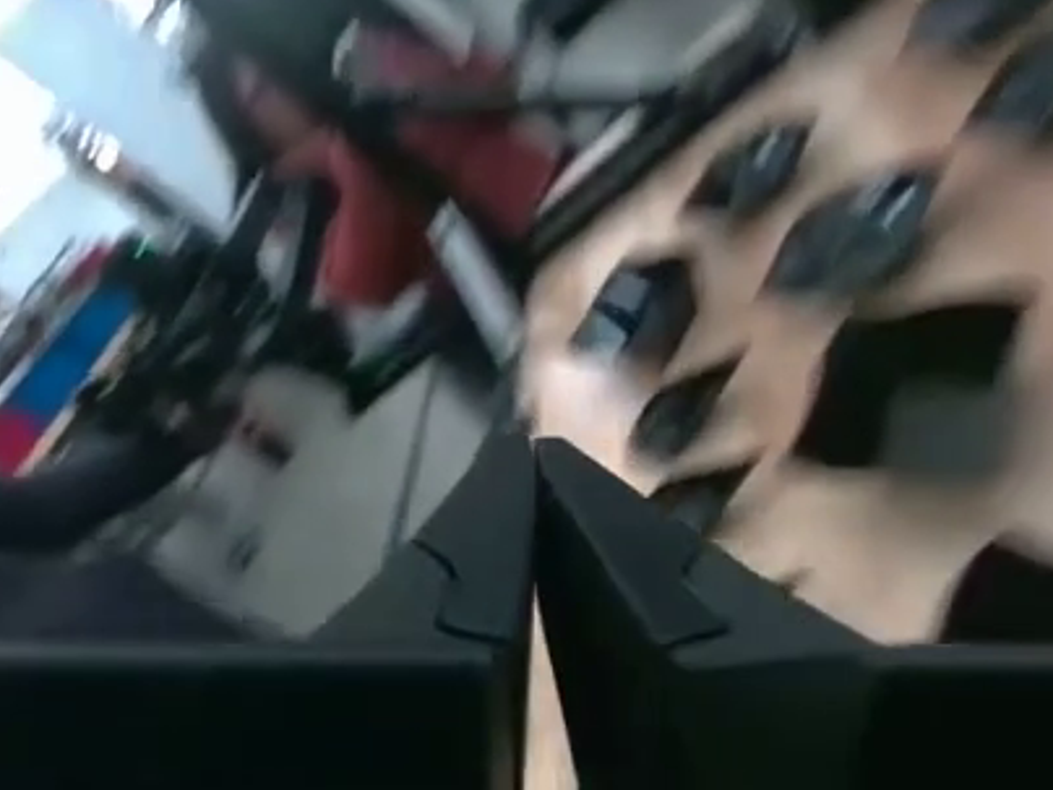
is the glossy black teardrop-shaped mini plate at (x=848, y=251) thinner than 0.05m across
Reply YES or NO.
NO

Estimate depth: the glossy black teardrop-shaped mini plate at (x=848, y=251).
Around 41.4cm.

